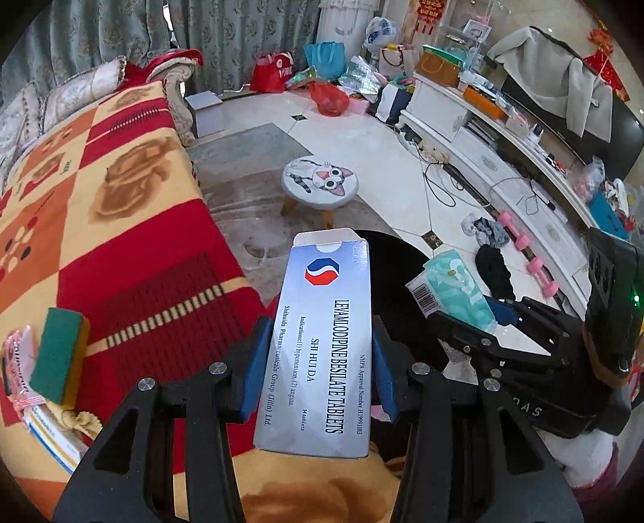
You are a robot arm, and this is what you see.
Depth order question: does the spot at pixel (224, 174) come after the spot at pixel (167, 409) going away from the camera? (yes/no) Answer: yes
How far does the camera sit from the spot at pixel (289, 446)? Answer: The distance from the camera to the spot at pixel (289, 446) comes out to 7.5 centimetres.
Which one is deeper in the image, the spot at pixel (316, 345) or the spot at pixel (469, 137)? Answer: Between the spot at pixel (316, 345) and the spot at pixel (469, 137), the one that lies farther from the camera is the spot at pixel (469, 137).
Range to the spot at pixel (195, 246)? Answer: The estimated depth of the spot at pixel (195, 246) from the camera is 24.1 centimetres.
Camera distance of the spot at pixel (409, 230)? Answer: The camera sees the spot at pixel (409, 230) at a depth of 98.8 centimetres.
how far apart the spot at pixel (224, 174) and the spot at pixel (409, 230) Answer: In the real scene, the spot at pixel (224, 174) and the spot at pixel (409, 230) are separated by 84.8 centimetres, point to point.
